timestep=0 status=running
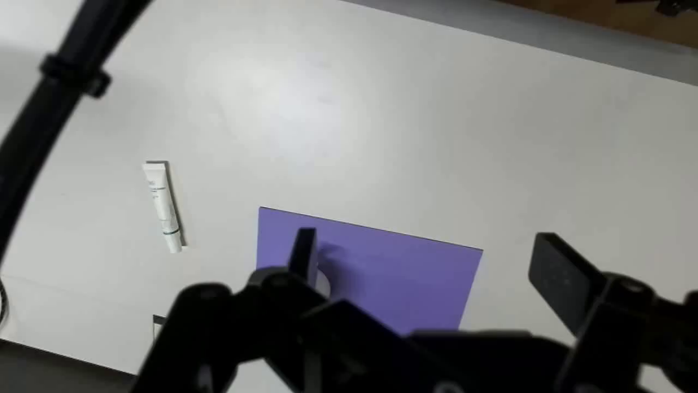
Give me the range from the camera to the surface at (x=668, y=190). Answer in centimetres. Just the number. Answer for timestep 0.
49.4
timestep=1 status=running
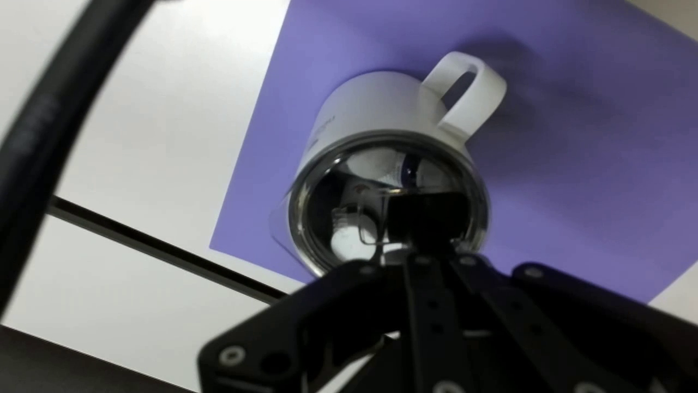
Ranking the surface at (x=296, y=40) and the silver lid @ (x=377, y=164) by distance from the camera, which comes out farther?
surface at (x=296, y=40)
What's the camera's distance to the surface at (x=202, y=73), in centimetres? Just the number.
23.8
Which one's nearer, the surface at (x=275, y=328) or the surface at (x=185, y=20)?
surface at (x=275, y=328)
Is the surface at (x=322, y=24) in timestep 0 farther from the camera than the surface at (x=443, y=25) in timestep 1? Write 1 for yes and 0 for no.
1
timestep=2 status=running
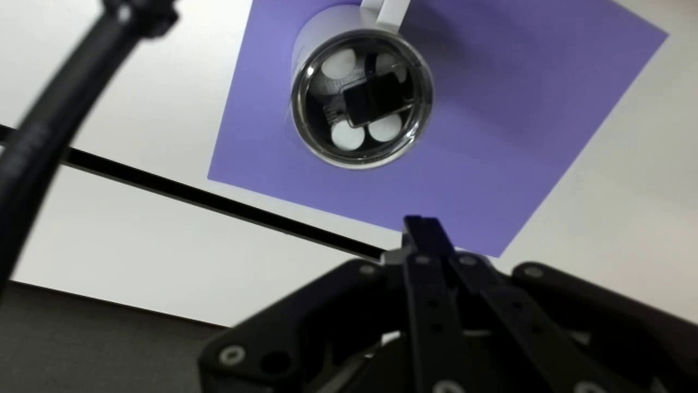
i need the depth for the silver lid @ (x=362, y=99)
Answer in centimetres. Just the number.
23.4
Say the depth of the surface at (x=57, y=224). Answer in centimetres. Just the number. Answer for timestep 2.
36.9
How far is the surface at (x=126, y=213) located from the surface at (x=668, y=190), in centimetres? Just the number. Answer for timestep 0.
74.6
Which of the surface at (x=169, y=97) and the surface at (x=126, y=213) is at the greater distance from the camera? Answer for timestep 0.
surface at (x=126, y=213)
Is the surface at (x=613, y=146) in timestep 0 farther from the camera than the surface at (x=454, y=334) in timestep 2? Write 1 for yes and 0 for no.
1
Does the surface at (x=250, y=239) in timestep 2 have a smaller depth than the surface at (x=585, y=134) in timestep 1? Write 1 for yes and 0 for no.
0
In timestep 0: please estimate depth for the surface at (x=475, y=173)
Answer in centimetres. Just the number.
51.2
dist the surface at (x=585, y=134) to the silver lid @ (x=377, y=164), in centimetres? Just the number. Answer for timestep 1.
15.3
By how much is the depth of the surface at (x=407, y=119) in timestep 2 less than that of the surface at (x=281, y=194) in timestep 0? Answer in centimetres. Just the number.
31.9
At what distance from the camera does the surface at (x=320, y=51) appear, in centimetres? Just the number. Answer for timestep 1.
22.7
